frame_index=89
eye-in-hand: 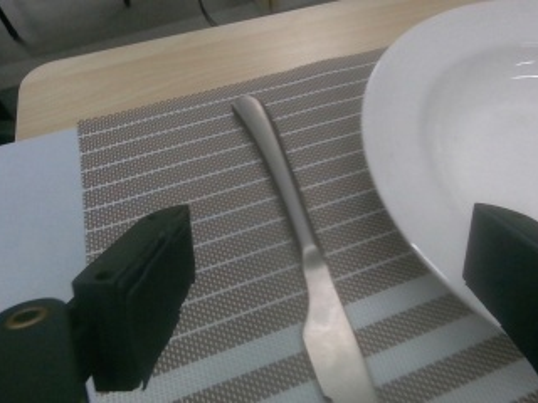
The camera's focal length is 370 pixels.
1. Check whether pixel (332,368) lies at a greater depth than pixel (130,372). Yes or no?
yes
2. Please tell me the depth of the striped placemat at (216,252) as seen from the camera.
approximately 17.5 centimetres
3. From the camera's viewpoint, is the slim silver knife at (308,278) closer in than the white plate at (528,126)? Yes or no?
yes
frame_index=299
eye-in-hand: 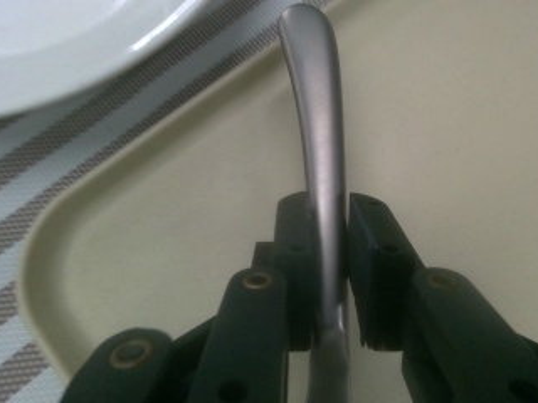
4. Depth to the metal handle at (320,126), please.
approximately 9.8 centimetres
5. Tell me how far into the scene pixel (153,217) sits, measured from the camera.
approximately 14.2 centimetres
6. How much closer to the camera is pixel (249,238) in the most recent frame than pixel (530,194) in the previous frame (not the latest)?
3.2 centimetres
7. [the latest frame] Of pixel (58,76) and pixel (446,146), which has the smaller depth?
pixel (58,76)
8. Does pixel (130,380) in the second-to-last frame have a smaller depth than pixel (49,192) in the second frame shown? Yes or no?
yes
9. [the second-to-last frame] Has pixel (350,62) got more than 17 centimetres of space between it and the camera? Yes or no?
yes
